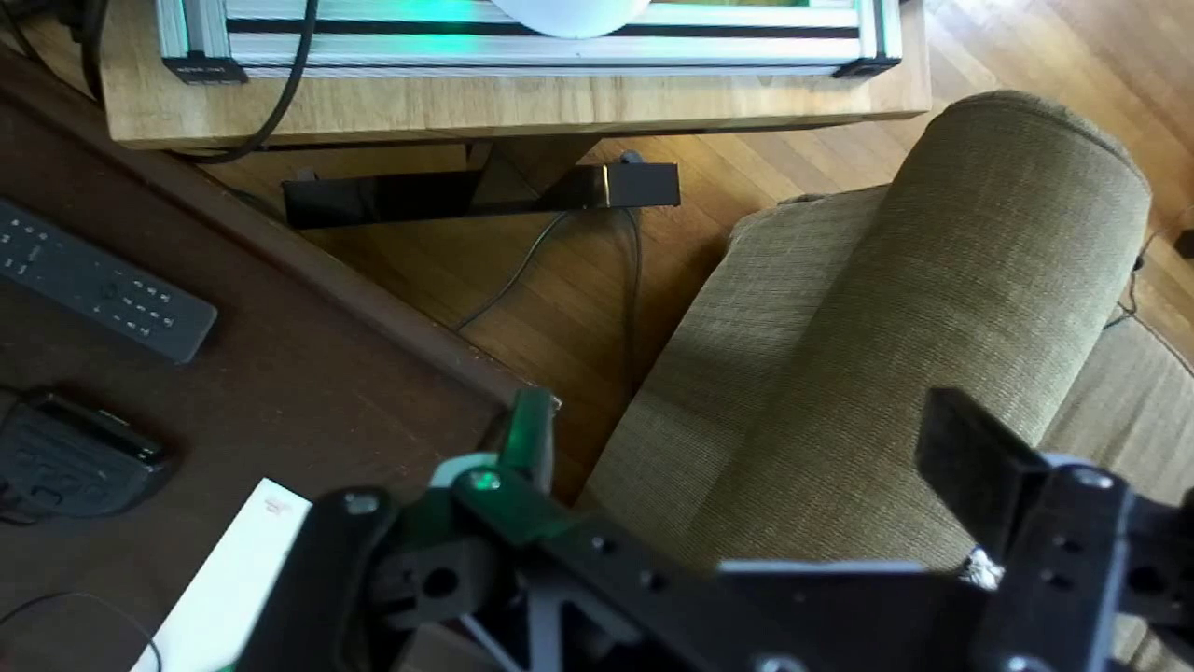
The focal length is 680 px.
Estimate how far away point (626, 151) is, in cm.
125.9
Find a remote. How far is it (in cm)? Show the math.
Pixel: (102, 285)
Edges: (80, 314), (111, 253)
Size in pixels = √((111 - 80)² + (314 - 253)²) = 68 px
Real size ≈ 4.6 cm
Distance = focal length × real size / size in pixels = 680 × 4.6 / 68 = 46.0 cm
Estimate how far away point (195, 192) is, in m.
0.483
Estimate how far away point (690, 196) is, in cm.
131.1
